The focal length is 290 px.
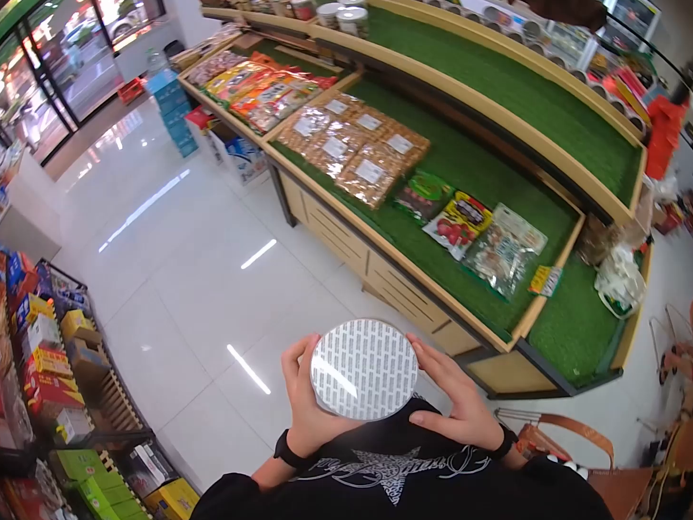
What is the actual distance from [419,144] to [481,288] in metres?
0.56

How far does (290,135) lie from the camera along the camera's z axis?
106.2 centimetres

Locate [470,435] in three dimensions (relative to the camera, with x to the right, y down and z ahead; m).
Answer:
(0.130, 0.189, 0.250)

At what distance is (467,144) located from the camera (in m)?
0.99

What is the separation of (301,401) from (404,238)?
29.09 inches

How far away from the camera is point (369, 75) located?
3.821 feet

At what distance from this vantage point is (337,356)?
0.25m

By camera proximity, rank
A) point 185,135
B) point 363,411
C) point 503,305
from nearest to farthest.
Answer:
point 363,411 < point 503,305 < point 185,135

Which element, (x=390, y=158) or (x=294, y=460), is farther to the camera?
(x=390, y=158)

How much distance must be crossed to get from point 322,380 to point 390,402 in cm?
6.5

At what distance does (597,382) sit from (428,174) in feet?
3.36

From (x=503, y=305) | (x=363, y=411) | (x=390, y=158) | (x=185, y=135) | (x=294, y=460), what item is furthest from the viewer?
(x=185, y=135)

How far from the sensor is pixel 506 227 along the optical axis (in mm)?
897

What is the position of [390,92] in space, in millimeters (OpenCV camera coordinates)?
(190, -732, 1117)

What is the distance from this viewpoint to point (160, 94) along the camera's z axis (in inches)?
58.96

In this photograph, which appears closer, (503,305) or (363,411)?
(363,411)

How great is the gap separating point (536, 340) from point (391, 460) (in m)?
0.82

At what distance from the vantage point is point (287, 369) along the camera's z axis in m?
0.30

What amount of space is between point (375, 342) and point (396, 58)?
0.80m

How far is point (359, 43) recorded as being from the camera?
742 mm

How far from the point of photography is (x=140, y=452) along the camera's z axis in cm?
90.8

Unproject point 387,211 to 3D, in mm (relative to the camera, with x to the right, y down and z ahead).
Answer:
(138, -166, 975)

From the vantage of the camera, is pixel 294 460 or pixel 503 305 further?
pixel 503 305
